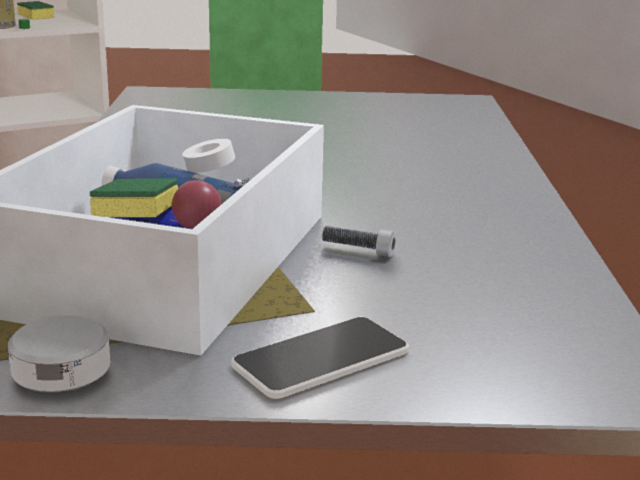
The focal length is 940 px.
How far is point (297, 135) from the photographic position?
1162mm

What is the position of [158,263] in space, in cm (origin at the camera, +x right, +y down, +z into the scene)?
(-14.5, 2.1, 84.3)

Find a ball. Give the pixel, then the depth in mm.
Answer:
(194, 203), 947 mm

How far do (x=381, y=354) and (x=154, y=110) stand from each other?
1.691ft

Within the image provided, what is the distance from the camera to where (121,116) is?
1182 mm

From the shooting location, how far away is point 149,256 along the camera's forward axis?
2.766ft

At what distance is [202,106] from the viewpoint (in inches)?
67.15

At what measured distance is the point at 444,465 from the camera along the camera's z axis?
1.771 m

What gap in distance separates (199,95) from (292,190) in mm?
770

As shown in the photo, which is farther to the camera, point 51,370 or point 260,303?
point 260,303

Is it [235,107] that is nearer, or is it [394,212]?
[394,212]

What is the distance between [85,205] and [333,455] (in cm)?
86.1

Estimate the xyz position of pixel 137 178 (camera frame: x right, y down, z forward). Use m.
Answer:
(-0.208, -0.070, 1.072)

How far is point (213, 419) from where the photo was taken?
774 mm

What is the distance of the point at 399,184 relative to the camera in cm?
133.0

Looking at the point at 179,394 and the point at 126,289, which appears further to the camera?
the point at 126,289

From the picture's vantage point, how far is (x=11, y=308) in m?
0.912

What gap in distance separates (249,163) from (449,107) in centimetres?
65.5
